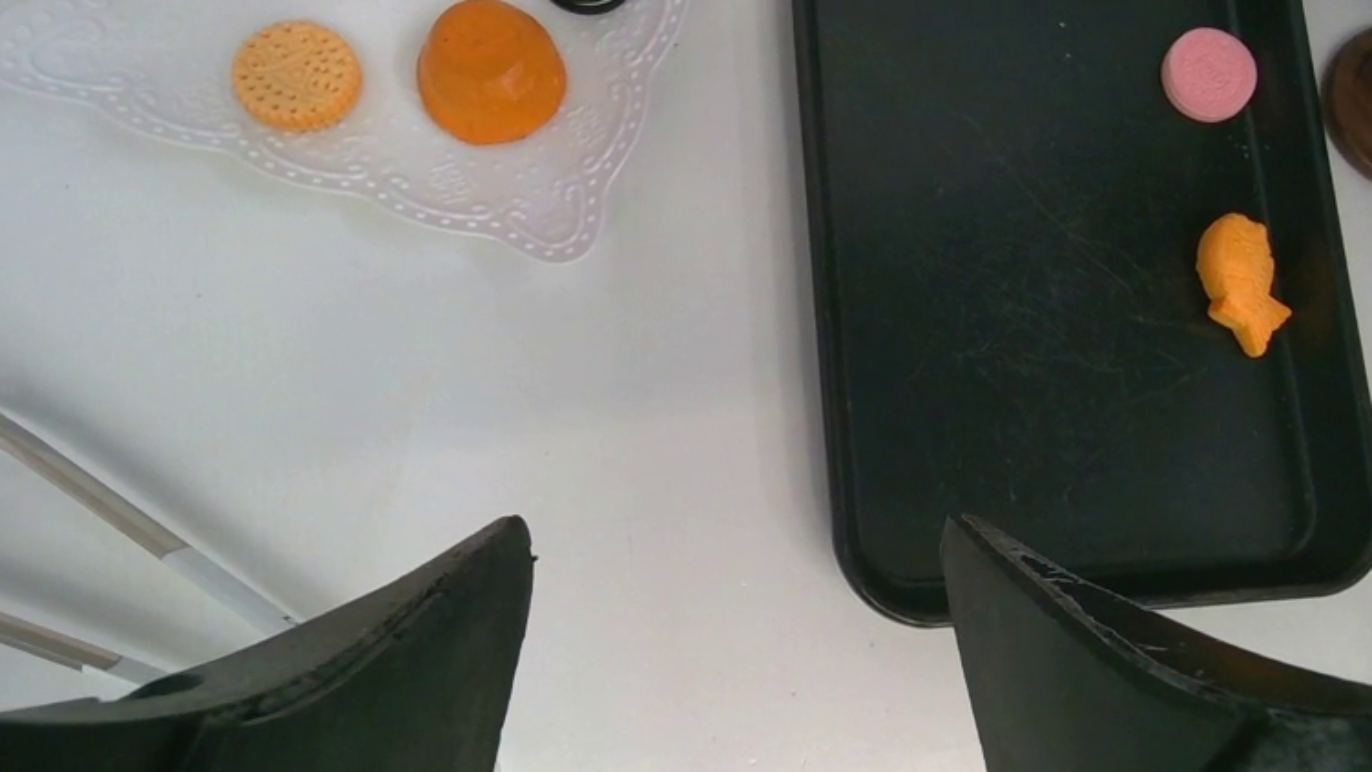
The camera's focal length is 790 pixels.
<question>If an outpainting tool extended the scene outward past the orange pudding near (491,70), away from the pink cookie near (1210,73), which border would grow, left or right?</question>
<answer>Left</answer>
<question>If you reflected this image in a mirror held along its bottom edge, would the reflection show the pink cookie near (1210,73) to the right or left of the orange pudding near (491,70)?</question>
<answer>Right</answer>
